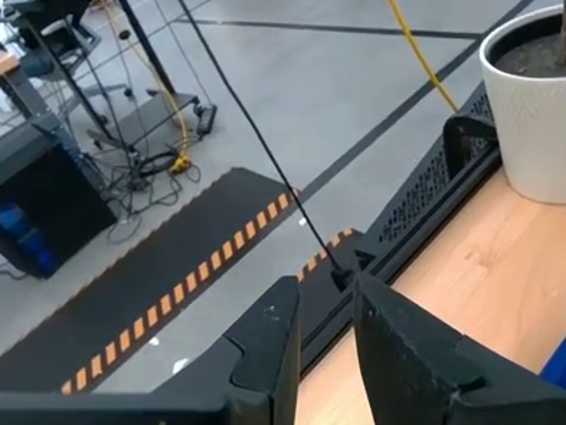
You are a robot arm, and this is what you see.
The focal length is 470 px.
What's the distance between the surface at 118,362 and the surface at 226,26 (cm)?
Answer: 333.0 centimeters
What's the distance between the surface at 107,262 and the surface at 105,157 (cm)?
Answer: 92.2 centimeters
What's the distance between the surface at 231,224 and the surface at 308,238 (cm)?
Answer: 39.6 centimeters
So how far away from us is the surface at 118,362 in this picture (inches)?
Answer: 63.4 inches
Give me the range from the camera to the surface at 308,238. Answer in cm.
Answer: 176.3 centimeters
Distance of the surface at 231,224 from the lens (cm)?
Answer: 199.3 centimeters
